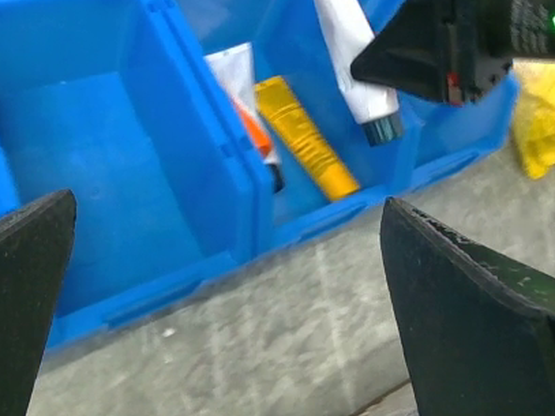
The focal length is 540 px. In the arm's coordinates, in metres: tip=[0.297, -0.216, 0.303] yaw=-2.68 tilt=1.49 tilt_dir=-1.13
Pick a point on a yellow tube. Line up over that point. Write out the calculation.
Yellow tube: at (281, 109)
Going straight down, the gripper lands at: (112, 388)
Error right in the image ≈ 0.121 m
Error up in the image ≈ 0.258 m
Image right, in the arm's axes = (cos(yaw), sin(yaw)) = (cos(-2.68), sin(-2.68)) = (-0.895, -0.445)
Image up, in the arm's axes = (-sin(yaw), cos(yaw)) = (0.445, -0.895)
Move = error right · image right + error up · image up = 0.121 · (-0.895, -0.445) + 0.258 · (0.445, -0.895) = (0.007, -0.285) m
Target = tip + move = (0.297, -0.216) + (0.007, -0.285) = (0.304, -0.501) m
Length of the move = √(0.007² + (-0.285)²) = 0.285 m
Already lined up (within 0.02 m)? 0.285 ≥ 0.02, so no
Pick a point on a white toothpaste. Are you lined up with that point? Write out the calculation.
White toothpaste: at (348, 32)
Going straight down, the gripper lands at: (112, 388)
Error right in the image ≈ 0.107 m
Error up in the image ≈ 0.204 m
Image right, in the arm's axes = (cos(yaw), sin(yaw)) = (cos(-2.68), sin(-2.68)) = (-0.895, -0.445)
Image up, in the arm's axes = (-sin(yaw), cos(yaw)) = (0.445, -0.895)
Move = error right · image right + error up · image up = 0.107 · (-0.895, -0.445) + 0.204 · (0.445, -0.895) = (-0.005, -0.230) m
Target = tip + move = (0.297, -0.216) + (-0.005, -0.230) = (0.292, -0.446) m
Length of the move = √((-0.005)² + (-0.230)²) = 0.230 m
Lined up (within 0.02 m)? 0.230 ≥ 0.02, so no
